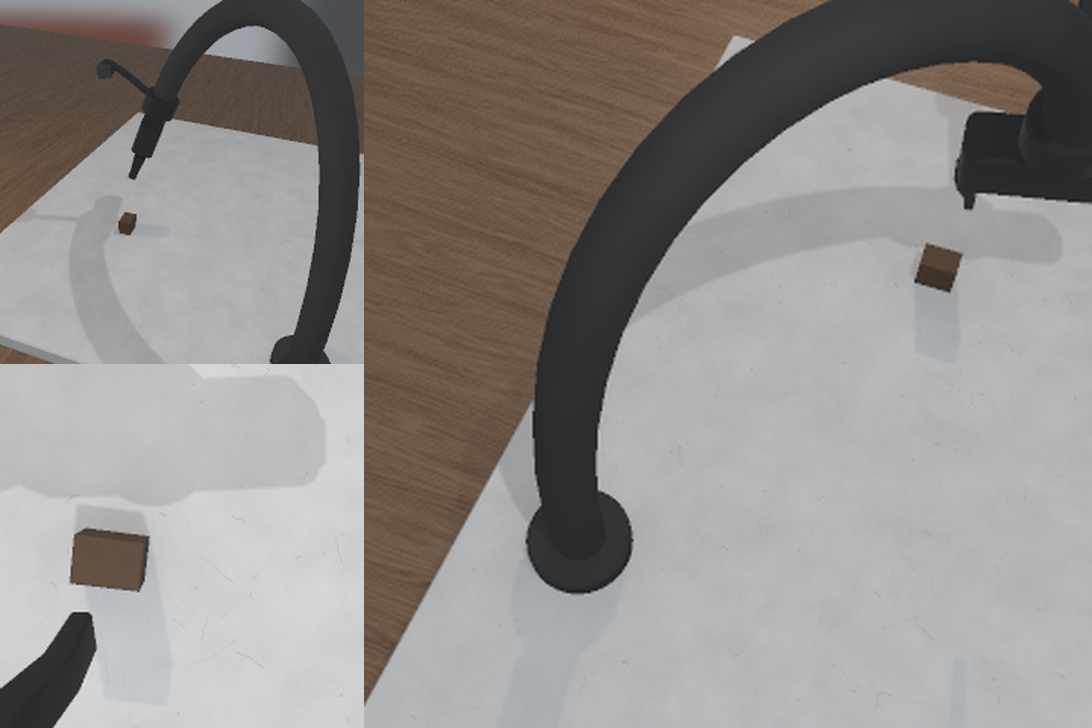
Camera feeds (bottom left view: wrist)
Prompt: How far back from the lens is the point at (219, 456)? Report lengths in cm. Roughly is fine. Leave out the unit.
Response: 32

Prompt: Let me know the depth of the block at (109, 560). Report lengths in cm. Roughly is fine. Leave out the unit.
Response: 30

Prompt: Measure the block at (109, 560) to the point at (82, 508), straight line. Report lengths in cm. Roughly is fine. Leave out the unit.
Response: 5

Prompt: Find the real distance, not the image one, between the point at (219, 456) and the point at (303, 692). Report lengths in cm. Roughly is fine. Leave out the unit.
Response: 16

